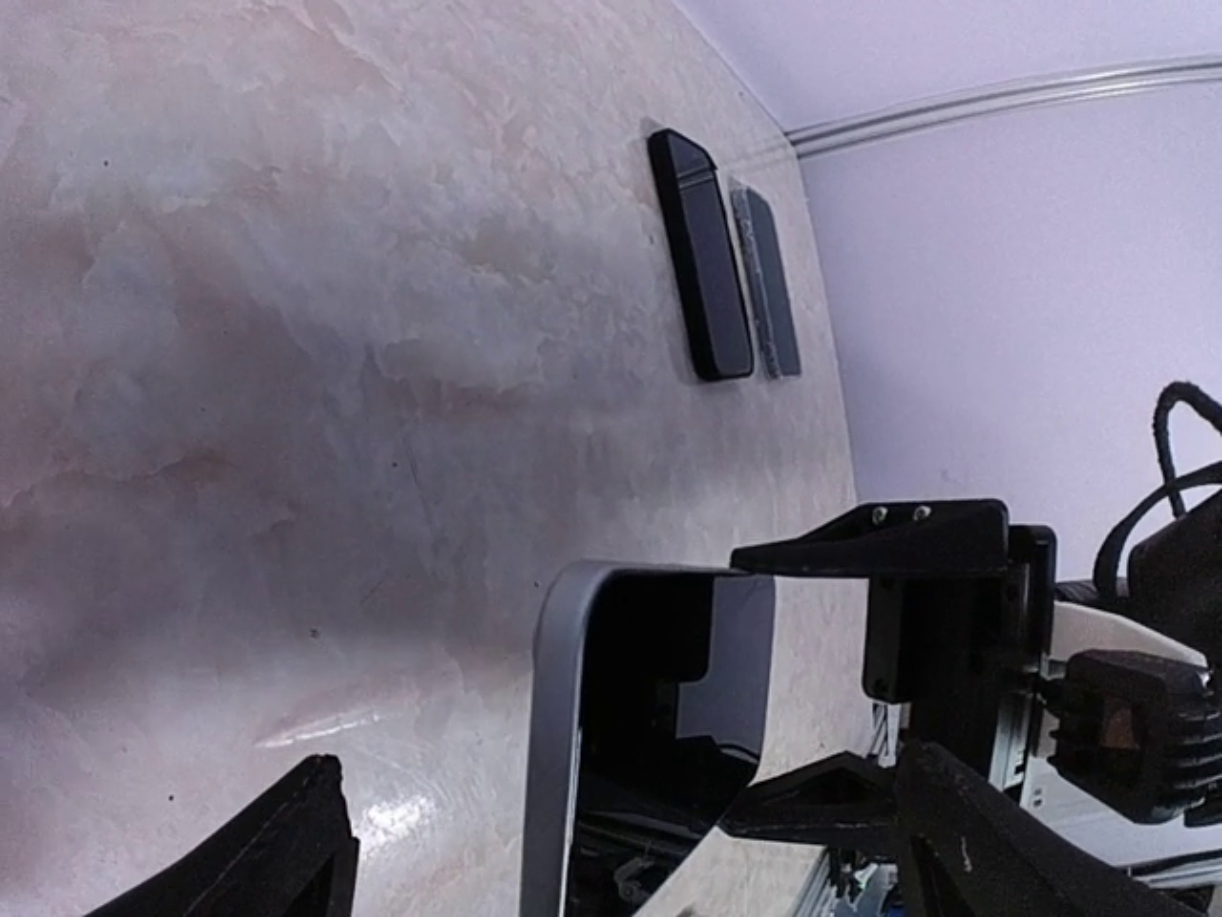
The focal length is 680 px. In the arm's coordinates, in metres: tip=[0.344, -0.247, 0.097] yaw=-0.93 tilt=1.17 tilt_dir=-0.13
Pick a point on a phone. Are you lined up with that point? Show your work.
Phone: pixel (684, 172)
Going straight down, the gripper lands at: (597, 790)
Offset right in the image ~ 0.198 m
Offset up in the image ~ 0.279 m
Image right, in the arm's axes = (cos(yaw), sin(yaw)) = (cos(-0.93), sin(-0.93)) = (0.598, -0.802)
Image up, in the arm's axes = (-sin(yaw), cos(yaw)) = (0.802, 0.598)
Move = offset right * image right + offset up * image up = 0.198 * (0.598, -0.802) + 0.279 * (0.802, 0.598) = (0.342, 0.008) m
New position = tip + move = (0.344, -0.247) + (0.342, 0.008) = (0.686, -0.239) m
Distance to move = sqrt(0.342**2 + 0.008**2) = 0.342 m
Lined up (within 0.02 m)? 0.342 >= 0.02, so no
